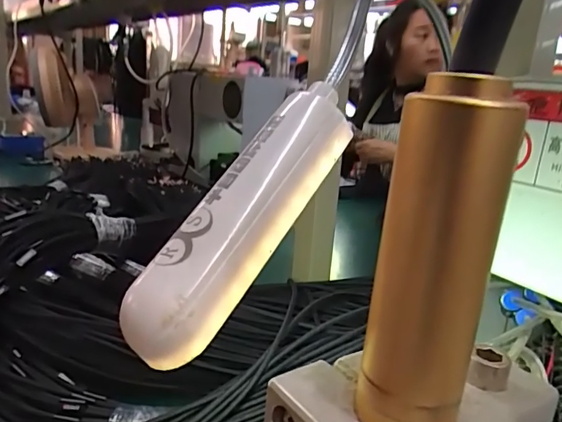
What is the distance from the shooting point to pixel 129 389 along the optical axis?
394mm

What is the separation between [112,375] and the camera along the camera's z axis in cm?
39.2

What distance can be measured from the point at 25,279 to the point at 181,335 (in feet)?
1.331

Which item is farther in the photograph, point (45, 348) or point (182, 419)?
point (45, 348)

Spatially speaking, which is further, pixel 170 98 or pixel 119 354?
pixel 170 98

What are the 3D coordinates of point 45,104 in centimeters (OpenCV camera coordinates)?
(-64.7, -29.3, 133.1)

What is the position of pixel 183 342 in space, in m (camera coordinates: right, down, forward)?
(-0.021, 0.029, 0.107)

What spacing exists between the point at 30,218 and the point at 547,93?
1.412ft

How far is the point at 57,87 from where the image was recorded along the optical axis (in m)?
1.316

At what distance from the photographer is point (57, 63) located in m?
1.276

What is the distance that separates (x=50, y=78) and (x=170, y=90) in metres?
0.315

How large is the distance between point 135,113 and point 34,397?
2619 mm

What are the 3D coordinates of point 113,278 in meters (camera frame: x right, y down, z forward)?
(-0.181, 0.073, 0.523)

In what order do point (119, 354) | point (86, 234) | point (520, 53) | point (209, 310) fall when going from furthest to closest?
point (86, 234) > point (119, 354) > point (520, 53) > point (209, 310)

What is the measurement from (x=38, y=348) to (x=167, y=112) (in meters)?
1.061

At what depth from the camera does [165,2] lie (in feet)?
4.308

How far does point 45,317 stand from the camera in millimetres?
403

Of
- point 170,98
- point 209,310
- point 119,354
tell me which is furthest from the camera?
point 170,98

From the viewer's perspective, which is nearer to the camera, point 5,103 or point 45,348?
point 45,348

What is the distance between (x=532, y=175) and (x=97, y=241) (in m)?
0.394

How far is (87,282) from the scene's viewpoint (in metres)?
0.517

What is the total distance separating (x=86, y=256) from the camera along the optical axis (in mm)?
534

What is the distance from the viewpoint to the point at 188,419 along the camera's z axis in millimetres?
318
